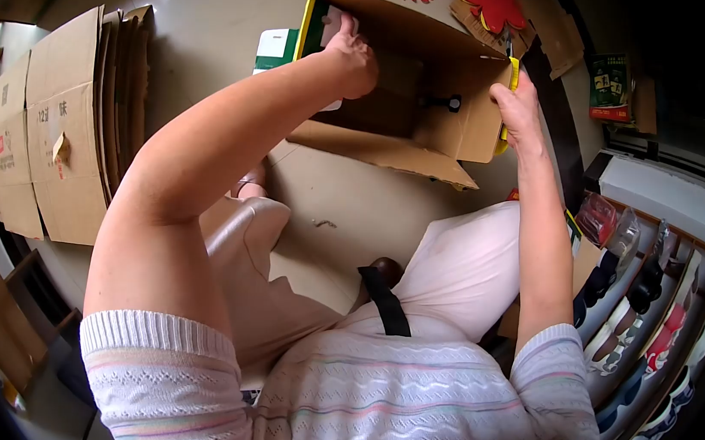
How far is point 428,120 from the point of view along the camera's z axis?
47.9cm

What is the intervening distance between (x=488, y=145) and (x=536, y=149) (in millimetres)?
74

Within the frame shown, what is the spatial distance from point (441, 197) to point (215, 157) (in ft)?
1.806

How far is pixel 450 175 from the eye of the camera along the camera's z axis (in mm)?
319

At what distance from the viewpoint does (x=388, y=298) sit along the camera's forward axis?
34.9cm

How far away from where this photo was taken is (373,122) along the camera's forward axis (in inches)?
24.52

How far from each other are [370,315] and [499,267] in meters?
0.220

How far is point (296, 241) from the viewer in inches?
23.75

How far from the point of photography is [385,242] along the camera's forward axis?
2.080 ft

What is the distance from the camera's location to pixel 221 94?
0.155 metres

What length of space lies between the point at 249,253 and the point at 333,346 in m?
0.138

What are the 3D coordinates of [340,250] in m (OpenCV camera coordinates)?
(-0.030, 0.073, 0.631)

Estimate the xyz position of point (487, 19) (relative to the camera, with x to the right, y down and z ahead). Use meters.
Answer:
(0.339, -0.487, 0.447)

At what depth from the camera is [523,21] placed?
17.75 inches

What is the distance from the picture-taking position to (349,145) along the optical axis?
0.297m

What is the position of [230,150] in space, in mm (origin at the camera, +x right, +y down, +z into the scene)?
(-81, -44, 157)
